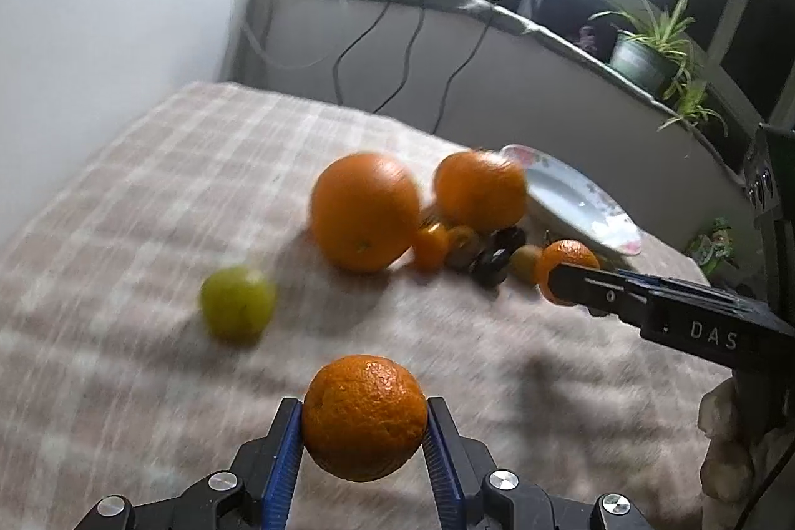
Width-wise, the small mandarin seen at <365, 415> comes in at 1.4 in.
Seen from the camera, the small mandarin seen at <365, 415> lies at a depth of 3.9 in.
